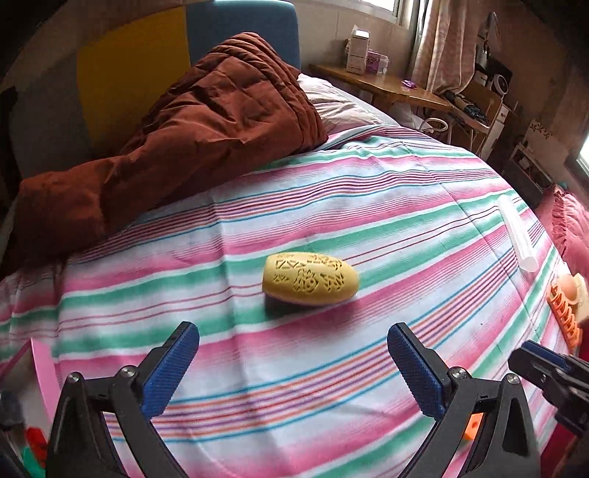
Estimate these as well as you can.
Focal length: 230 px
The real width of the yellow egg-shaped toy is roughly 4.1 centimeters.
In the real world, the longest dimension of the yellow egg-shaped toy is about 7.3 centimeters.
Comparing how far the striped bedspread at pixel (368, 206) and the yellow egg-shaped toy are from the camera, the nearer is the yellow egg-shaped toy.
